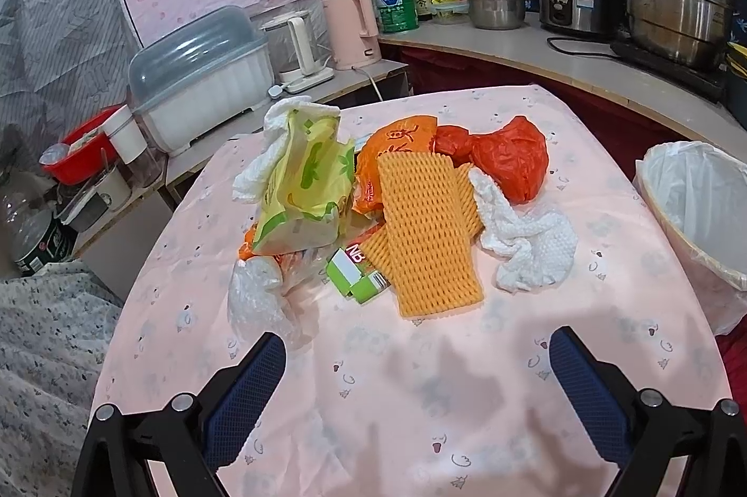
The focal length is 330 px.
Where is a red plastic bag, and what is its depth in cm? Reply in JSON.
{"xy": [512, 154], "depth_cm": 29.1}
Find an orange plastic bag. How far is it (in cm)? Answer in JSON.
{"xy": [412, 132], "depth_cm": 31.5}
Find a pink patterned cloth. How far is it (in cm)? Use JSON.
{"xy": [430, 448], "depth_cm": 18.2}
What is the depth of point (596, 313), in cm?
22.7
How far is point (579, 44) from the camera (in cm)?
63.9
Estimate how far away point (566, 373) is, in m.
0.095
